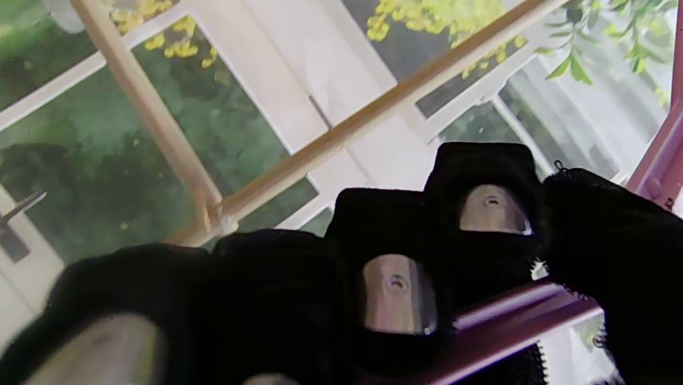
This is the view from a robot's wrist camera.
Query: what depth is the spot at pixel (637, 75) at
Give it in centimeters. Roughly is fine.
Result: 54 centimeters
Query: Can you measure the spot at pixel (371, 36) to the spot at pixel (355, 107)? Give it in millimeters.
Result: 80 millimeters
